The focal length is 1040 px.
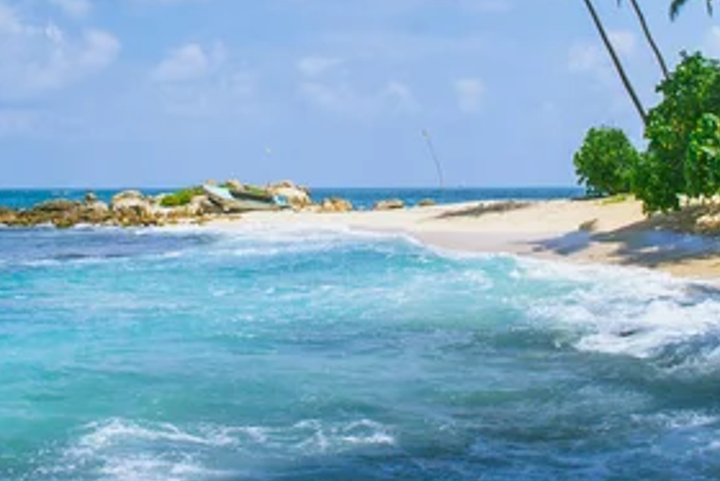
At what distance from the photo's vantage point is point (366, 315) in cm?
2143

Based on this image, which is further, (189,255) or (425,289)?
(189,255)

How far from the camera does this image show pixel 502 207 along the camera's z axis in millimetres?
49703

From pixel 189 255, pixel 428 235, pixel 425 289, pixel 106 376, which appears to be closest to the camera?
pixel 106 376

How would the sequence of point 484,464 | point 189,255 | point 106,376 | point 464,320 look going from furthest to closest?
point 189,255, point 464,320, point 106,376, point 484,464

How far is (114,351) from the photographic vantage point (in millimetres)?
17303

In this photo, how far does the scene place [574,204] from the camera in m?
47.1

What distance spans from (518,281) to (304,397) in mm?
14040

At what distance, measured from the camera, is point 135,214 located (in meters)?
60.9

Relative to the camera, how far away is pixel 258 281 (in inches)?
1116

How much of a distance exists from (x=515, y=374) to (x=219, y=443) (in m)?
5.11

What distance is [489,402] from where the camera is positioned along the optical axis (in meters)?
13.2

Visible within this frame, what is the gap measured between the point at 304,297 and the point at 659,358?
34.8 feet

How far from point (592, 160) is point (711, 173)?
2938 cm

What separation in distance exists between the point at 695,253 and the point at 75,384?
66.2 feet

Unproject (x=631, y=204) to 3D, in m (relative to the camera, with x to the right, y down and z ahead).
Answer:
(10.34, -1.42, 40.15)

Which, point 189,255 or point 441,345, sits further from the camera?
point 189,255

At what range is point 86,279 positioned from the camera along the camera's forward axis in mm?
29672

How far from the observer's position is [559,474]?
1006 cm

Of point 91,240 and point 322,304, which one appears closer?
point 322,304

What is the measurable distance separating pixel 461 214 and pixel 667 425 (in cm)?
3932

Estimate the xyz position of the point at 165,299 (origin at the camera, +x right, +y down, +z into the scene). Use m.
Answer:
(-4.55, 1.37, 24.25)

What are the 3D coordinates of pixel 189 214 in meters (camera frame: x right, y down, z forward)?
(-10.56, -1.60, 63.56)
